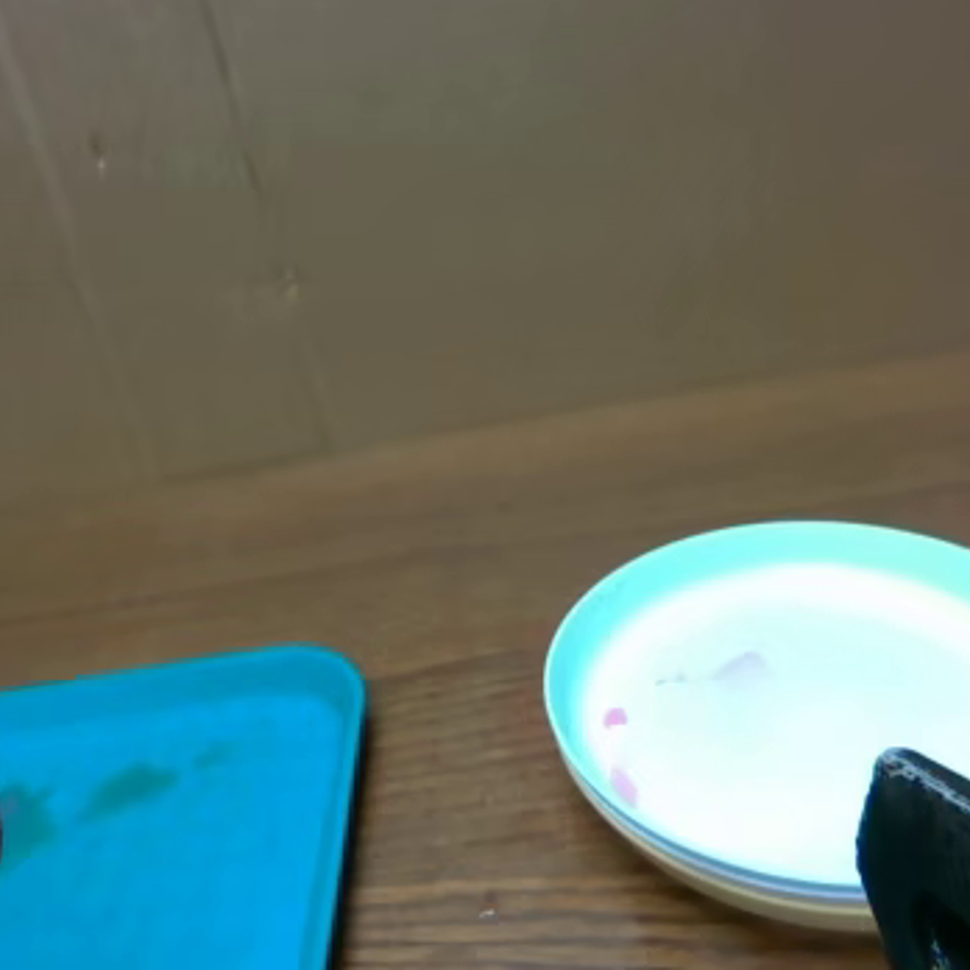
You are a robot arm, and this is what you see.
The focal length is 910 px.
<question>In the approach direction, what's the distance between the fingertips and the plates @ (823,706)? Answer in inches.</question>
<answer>Roughly 7.3 inches.</answer>
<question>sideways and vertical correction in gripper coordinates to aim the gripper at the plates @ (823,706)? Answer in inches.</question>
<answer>Right: 5.6 inches, then down: 5.6 inches.</answer>
